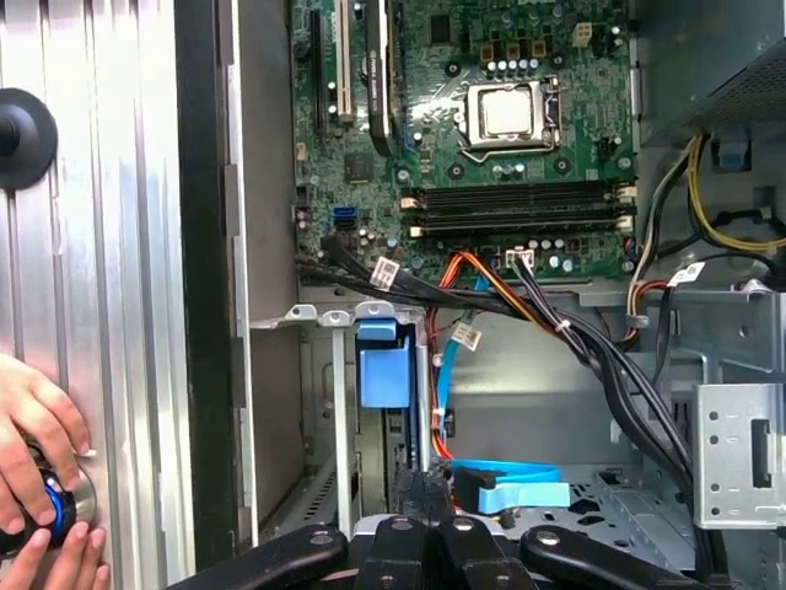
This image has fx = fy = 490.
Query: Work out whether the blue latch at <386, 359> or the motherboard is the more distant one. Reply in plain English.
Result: the motherboard
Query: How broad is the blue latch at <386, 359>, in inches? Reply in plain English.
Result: Around 0.9 in across.
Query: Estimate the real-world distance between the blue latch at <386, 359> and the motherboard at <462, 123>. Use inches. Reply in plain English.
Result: Roughly 8.3 in in a straight line.
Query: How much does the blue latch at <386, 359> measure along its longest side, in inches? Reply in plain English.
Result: About 1.6 in, I think.
